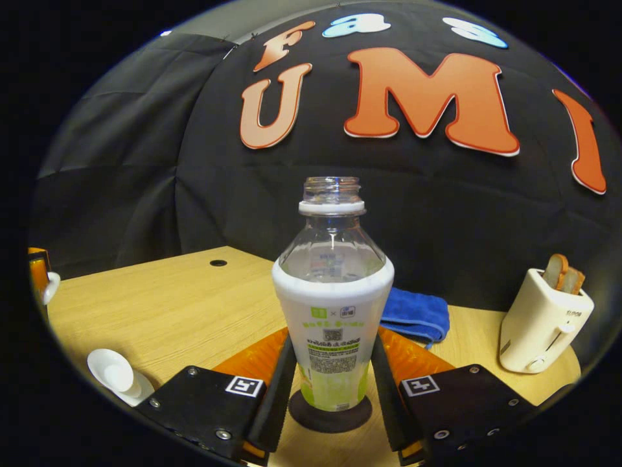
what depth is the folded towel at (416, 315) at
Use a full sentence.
The folded towel at (416, 315) is at a depth of 28.2 centimetres.

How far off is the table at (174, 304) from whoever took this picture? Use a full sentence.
Relative to the camera, the table at (174, 304) sits at a depth of 30.2 centimetres.

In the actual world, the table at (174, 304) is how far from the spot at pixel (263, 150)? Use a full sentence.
The Euclidean distance from the table at (174, 304) to the spot at pixel (263, 150) measures 45.3 centimetres.

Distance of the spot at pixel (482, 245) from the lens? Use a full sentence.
From the lens, the spot at pixel (482, 245) is about 27.2 centimetres away.

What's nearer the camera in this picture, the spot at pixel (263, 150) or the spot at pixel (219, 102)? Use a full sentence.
Of the spot at pixel (263, 150) and the spot at pixel (219, 102), the shallower in depth is the spot at pixel (263, 150).

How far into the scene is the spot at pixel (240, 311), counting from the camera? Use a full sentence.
The camera is separated from the spot at pixel (240, 311) by 31.8 centimetres.

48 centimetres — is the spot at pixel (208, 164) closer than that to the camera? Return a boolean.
False

